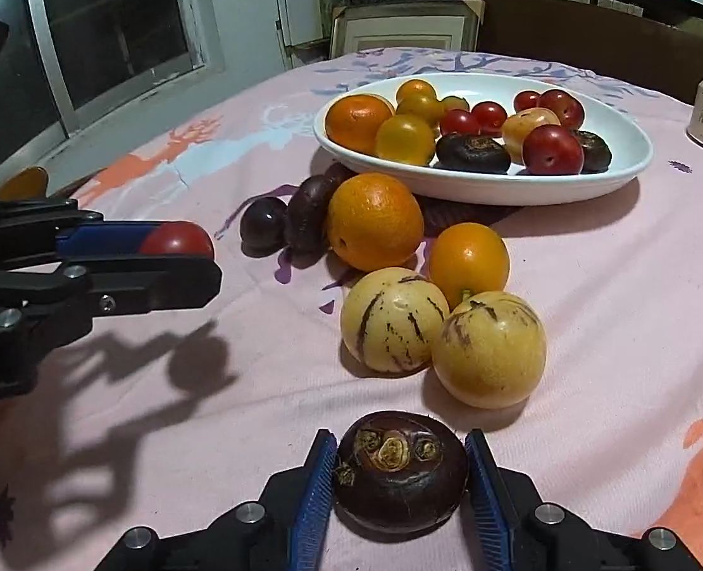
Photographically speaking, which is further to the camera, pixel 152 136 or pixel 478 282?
pixel 152 136

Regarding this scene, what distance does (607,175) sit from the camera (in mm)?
168

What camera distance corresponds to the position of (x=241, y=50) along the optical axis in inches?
50.49

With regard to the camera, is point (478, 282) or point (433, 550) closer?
point (433, 550)

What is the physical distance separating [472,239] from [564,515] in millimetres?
113

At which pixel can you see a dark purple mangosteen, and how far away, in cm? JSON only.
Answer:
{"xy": [402, 484], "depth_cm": 9.4}

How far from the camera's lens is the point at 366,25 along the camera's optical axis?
135.3cm

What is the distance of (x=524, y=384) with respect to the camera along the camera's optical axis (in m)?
0.11

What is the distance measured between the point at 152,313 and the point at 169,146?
0.28m

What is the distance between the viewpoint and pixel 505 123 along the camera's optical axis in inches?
9.64

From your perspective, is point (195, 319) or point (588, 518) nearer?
point (588, 518)

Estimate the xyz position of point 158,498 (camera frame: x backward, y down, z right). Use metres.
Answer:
(-0.118, 0.076, -0.076)

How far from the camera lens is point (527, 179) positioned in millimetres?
170

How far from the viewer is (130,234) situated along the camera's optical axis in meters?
0.13

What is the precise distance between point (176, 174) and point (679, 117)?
2.059 feet

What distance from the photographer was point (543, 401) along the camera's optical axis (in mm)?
124

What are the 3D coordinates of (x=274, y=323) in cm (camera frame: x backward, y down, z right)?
(-17.6, 1.7, -3.5)

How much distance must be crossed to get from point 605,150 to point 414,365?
0.699 feet
